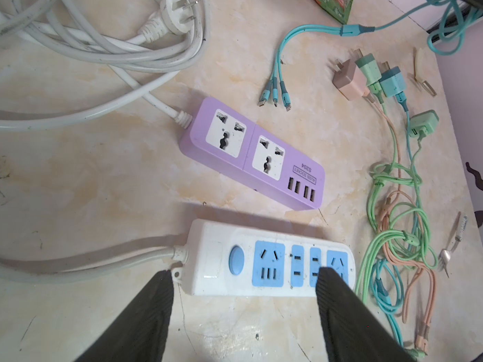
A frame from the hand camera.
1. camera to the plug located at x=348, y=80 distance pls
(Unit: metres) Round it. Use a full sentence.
The range from the camera to the plug located at x=348, y=80 is 0.35 m.
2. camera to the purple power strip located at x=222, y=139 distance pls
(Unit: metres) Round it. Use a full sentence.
The range from the camera to the purple power strip located at x=222, y=139 is 0.21 m.
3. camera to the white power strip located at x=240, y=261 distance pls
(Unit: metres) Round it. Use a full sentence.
The range from the camera to the white power strip located at x=240, y=261 is 0.19 m.
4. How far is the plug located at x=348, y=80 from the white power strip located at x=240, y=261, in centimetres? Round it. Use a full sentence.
The distance separating the plug located at x=348, y=80 and the white power strip located at x=240, y=261 is roughly 29 cm.
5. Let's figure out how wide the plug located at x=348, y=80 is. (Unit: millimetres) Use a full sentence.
Edge to edge, the plug located at x=348, y=80 spans 44 mm.
